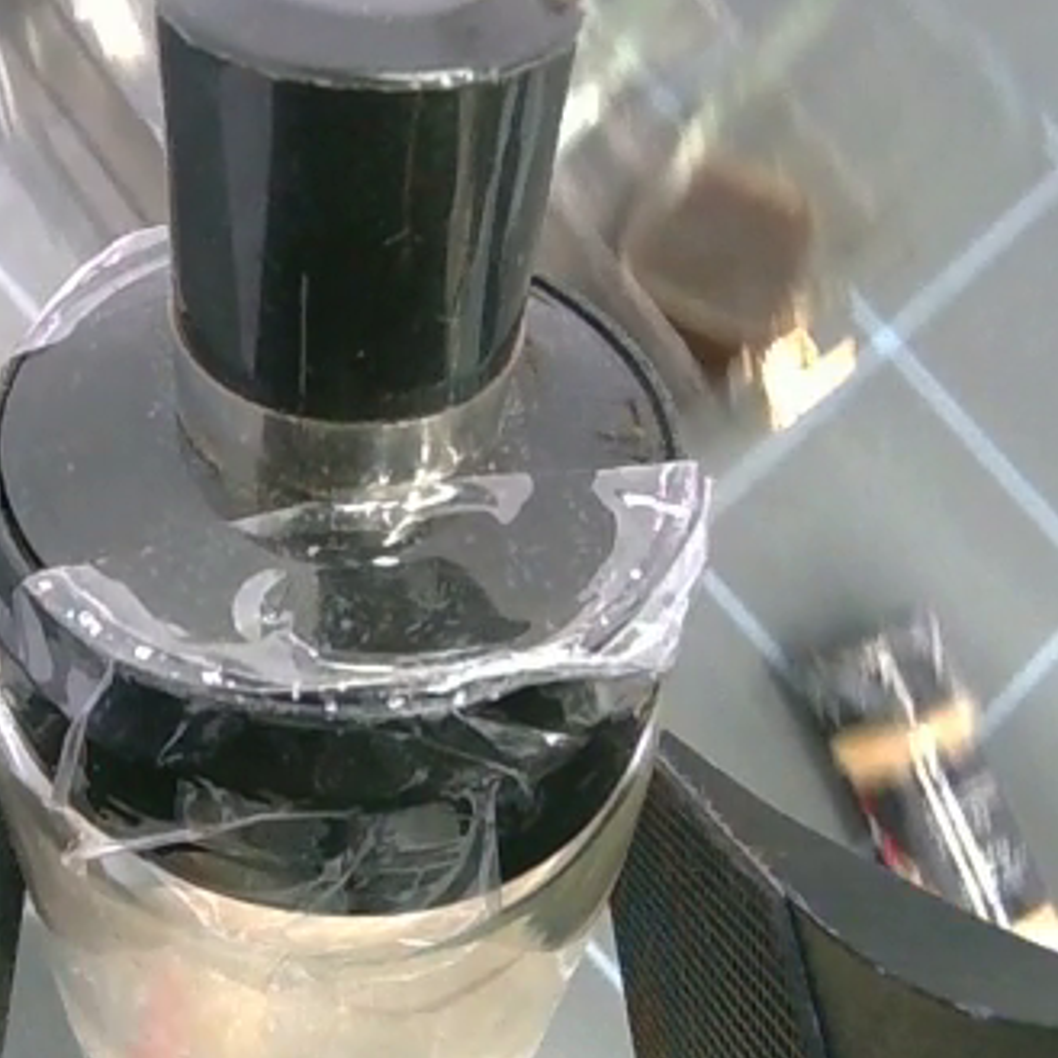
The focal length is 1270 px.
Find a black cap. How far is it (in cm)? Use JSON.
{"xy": [361, 53], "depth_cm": 6.8}
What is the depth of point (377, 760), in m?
0.084
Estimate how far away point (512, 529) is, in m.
0.089
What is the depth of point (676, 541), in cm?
9.1
